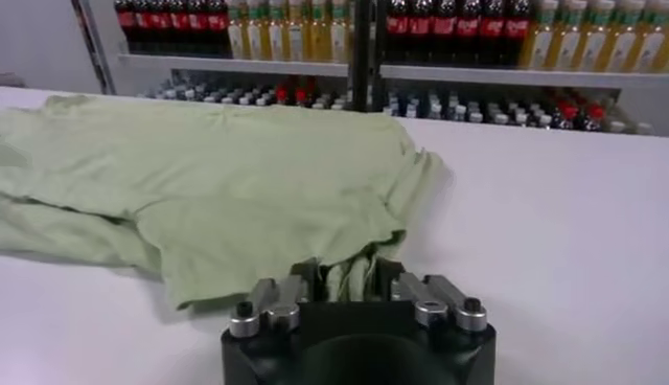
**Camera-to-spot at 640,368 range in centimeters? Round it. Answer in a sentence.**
The camera depth at the spot at 640,368 is 17cm.

